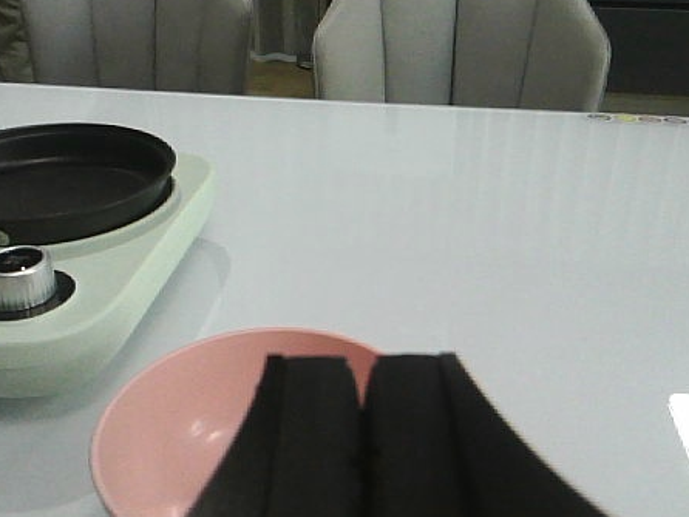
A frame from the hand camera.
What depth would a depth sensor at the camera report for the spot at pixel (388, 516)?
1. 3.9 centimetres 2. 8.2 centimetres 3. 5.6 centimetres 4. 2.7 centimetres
2.
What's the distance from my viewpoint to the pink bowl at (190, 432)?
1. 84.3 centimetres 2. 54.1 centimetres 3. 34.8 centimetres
3.
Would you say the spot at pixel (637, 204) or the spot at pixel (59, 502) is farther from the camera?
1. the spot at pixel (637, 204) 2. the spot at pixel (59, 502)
1.
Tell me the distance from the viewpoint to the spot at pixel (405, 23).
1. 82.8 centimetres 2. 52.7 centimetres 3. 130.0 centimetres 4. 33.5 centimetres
3.
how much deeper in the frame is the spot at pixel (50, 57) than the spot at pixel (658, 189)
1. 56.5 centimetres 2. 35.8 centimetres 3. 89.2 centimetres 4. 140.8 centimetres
3.
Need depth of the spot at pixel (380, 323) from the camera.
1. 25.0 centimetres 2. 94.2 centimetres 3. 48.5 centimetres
3.
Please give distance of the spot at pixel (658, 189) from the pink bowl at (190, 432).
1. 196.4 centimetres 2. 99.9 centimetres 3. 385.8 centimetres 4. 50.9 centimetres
4.
